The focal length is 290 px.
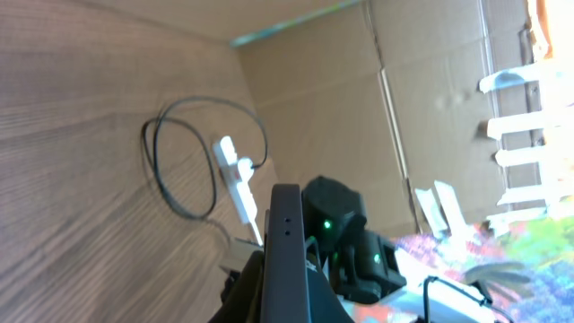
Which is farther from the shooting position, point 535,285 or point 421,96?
point 535,285

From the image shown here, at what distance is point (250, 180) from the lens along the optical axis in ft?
2.666

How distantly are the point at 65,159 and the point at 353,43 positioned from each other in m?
0.824

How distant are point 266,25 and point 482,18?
622mm

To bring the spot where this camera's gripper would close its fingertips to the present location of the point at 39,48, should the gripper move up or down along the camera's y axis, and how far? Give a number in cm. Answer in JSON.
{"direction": "up", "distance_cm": 16.1}

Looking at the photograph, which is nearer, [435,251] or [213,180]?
[213,180]

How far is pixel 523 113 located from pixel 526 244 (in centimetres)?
45.6

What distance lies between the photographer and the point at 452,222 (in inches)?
39.72

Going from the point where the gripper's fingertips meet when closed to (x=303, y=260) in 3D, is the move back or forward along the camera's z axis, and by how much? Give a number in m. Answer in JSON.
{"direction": "back", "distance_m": 0.017}

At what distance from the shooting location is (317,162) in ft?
3.383

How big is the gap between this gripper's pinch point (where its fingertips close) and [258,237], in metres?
0.683

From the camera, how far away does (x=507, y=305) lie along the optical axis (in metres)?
1.062

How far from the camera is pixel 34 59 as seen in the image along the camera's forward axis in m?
0.313

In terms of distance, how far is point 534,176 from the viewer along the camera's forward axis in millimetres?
921

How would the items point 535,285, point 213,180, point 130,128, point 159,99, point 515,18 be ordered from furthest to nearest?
point 535,285 → point 515,18 → point 213,180 → point 159,99 → point 130,128

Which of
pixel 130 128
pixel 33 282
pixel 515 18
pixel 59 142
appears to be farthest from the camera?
pixel 515 18

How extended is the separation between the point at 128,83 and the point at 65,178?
189mm

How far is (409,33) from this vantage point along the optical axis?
870mm

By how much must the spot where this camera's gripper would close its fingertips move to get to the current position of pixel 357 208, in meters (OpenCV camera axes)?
(0.072, 0.014, 0.203)

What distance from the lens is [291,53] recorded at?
3.104 feet

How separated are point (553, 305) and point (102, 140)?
1462 mm

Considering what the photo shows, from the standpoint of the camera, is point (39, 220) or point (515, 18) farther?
point (515, 18)

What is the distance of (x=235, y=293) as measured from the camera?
2.57 inches

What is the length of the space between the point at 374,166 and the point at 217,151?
1.885 feet

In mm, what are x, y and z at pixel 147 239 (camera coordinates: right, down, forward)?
(-195, 107, 402)

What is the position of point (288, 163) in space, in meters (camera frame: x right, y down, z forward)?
(0.002, 0.006, 1.053)

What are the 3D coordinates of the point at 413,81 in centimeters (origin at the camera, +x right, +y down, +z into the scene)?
(39.1, -25.2, 90.6)
